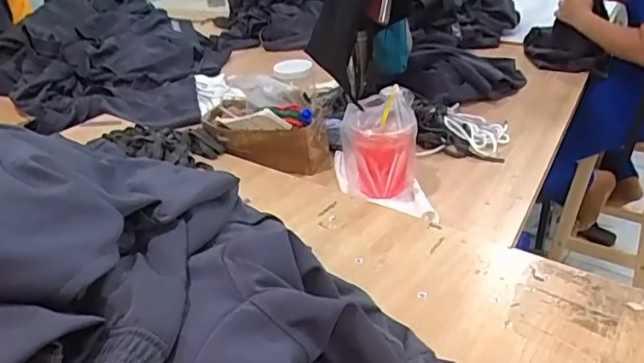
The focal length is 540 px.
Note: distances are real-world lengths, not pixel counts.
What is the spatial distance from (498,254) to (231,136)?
54.2cm

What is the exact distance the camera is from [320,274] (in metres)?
0.430

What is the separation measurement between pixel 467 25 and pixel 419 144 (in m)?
0.600

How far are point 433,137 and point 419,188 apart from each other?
0.647ft

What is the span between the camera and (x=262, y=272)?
407 millimetres

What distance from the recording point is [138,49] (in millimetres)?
1488

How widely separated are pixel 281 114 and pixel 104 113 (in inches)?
19.27

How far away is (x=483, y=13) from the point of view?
154.7 cm

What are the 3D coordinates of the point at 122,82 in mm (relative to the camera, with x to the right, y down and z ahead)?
(-506, -251, 1381)

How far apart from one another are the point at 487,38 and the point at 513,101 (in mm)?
358

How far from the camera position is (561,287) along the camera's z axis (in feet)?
2.195

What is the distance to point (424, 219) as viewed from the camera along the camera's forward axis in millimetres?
833

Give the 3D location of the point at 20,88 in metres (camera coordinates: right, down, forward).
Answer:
(-0.762, -0.235, 1.379)

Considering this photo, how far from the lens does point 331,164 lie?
1.042 m

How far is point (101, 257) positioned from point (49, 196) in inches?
2.50

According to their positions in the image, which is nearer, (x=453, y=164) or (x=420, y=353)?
(x=420, y=353)

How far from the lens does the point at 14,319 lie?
33.2cm

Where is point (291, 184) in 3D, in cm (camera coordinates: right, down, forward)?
(-5.2, 0.4, 92.8)

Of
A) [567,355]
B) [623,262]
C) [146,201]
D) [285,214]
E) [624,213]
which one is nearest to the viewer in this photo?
[146,201]

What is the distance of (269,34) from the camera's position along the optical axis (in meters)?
1.791

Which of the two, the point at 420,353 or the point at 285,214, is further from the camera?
the point at 285,214

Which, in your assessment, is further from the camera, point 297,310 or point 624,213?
point 624,213

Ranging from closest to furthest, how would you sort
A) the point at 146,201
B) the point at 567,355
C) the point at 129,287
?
the point at 129,287
the point at 146,201
the point at 567,355
